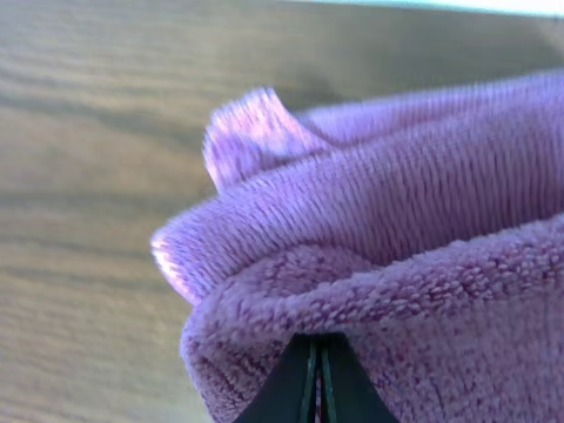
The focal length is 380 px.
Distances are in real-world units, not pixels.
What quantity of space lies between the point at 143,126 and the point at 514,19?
19.0 cm

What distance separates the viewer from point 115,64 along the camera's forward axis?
8.38 inches

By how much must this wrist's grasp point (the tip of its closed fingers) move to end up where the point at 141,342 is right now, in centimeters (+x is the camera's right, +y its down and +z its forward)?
(-6.8, 2.3, 7.6)

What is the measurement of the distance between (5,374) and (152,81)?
153 mm

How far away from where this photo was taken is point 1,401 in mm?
177

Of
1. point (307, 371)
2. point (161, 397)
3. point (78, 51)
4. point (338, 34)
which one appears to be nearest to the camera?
point (307, 371)

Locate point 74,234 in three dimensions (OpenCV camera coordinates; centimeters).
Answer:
(-9.8, 1.1, 19.1)

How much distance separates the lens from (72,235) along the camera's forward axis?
191mm

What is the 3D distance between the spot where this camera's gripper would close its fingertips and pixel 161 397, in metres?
0.10

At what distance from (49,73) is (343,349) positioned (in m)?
0.23

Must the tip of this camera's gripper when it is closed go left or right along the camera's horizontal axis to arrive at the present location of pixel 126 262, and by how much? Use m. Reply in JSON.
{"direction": "left", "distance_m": 0.079}

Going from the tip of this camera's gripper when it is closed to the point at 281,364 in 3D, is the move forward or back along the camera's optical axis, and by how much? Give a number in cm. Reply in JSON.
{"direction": "back", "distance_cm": 2.3}

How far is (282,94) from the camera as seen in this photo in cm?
18.8

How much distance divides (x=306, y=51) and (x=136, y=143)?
3.81 inches

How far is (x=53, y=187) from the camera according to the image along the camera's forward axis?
7.89 inches

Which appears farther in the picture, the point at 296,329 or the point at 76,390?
the point at 76,390

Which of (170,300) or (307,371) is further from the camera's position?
(170,300)

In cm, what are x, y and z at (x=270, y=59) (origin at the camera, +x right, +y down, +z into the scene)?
(-0.5, -7.7, 19.4)

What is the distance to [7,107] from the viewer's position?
0.22m

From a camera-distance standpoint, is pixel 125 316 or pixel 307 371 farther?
pixel 125 316

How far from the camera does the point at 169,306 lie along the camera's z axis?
173 mm

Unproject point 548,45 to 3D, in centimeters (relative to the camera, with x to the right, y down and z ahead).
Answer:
(12.5, -7.9, 16.7)

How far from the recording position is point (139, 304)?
0.576ft

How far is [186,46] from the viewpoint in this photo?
207mm

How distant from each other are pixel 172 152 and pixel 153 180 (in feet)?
0.05

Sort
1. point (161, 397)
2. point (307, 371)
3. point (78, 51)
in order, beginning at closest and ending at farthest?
point (307, 371) < point (161, 397) < point (78, 51)

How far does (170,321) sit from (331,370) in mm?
118
